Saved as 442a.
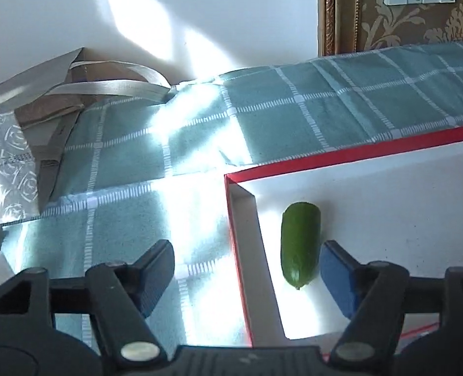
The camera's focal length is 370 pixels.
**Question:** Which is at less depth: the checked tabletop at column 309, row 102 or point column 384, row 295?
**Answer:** point column 384, row 295

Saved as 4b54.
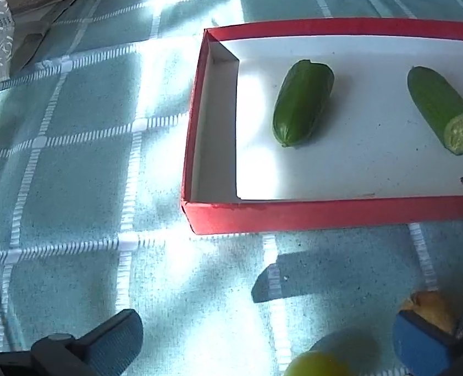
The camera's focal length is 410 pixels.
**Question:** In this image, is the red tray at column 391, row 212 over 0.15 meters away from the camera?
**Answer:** yes

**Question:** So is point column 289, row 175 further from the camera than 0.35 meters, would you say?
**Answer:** no

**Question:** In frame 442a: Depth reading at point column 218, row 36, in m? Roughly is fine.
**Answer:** 0.64 meters

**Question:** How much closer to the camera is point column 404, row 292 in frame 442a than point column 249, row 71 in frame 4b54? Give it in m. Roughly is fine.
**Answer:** 0.25 meters

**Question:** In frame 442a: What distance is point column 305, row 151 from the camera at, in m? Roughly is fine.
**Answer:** 0.40 meters

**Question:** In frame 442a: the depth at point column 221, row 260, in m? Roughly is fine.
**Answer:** 0.32 meters

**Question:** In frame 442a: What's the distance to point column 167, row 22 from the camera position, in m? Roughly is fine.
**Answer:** 0.60 meters

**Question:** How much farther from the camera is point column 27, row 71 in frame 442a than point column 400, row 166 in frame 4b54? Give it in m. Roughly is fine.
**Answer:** 0.30 meters

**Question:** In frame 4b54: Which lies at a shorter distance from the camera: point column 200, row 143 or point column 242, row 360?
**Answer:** point column 242, row 360

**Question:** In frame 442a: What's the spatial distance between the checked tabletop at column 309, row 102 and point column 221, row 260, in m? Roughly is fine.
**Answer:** 0.25 meters

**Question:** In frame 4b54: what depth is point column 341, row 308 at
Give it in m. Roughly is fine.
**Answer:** 0.21 meters

